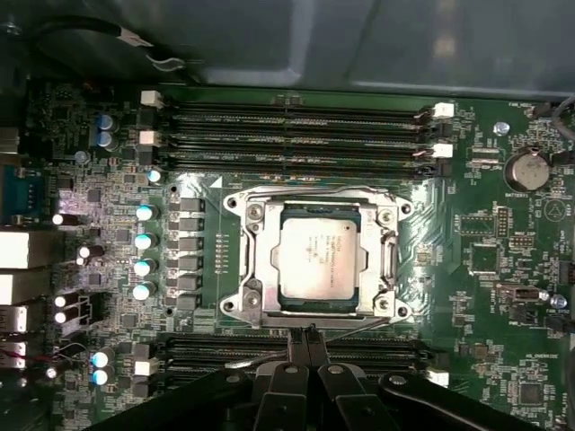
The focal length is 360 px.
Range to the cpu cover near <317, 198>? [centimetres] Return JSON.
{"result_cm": 19.1}

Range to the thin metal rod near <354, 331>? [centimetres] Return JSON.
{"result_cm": 19.1}

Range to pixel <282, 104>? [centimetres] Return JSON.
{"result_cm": 19.1}

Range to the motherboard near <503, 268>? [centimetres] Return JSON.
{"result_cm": 19.5}

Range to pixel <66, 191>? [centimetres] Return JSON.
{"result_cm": 19.0}

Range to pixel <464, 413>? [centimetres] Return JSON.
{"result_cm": 8.7}

